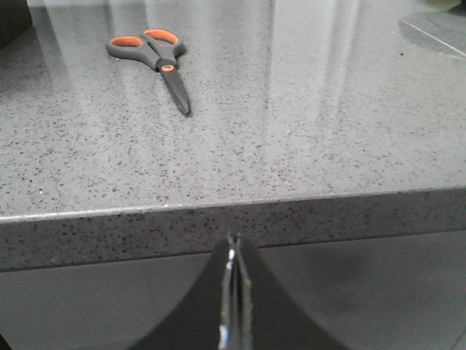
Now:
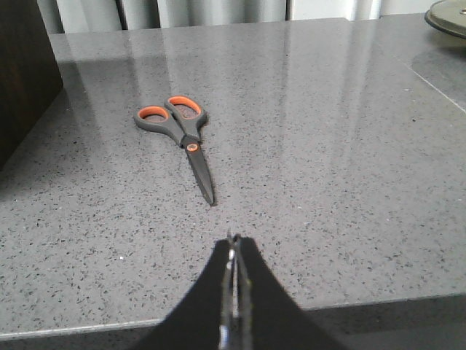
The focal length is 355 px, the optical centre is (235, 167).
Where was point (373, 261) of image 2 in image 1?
[361, 160]
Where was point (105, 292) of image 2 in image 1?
[61, 184]
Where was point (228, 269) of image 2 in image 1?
on the gripper
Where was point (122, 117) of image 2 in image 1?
[94, 48]
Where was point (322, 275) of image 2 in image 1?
[305, 172]
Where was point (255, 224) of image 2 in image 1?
[234, 132]
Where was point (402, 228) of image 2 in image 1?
[391, 135]
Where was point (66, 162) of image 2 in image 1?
[28, 81]
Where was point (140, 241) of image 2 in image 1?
[105, 144]
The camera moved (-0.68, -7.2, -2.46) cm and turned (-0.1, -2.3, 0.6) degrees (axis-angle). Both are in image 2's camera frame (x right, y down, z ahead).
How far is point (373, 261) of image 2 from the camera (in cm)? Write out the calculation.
Match in image 1: (361, 160)
Lens distortion: small
With the camera's turn undone = (361, 160) rotated by (0.1, 2.3, -0.6) degrees = (377, 158)
Parallax in y = 158 - 261 = -103 px
Pixels from centre = 158 - 167 = -9 px
Depth = (focal length * move down - pixels from centre * move ahead) / parallax = (355 * (-7.2) - (-9) * (-2.46)) / (-103) = (-2556 - 22.14) / (-103) = -2578.14 / (-103) = 25.0 cm
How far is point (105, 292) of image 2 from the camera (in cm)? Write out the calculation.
Match in image 1: (61, 184)
Lens distortion: small
With the camera's turn undone = (61, 184) rotated by (0.1, 2.3, -0.6) degrees = (79, 185)
Parallax in y = 185 - 292 = -107 px
Pixels from centre = 185 - 167 = 18 px
Depth = (focal length * move down - pixels from centre * move ahead) / parallax = (355 * (-7.2) - 18 * (-2.46)) / (-107) = (-2556 - (-44.28)) / (-107) = -2511.72 / (-107) = 23.5 cm
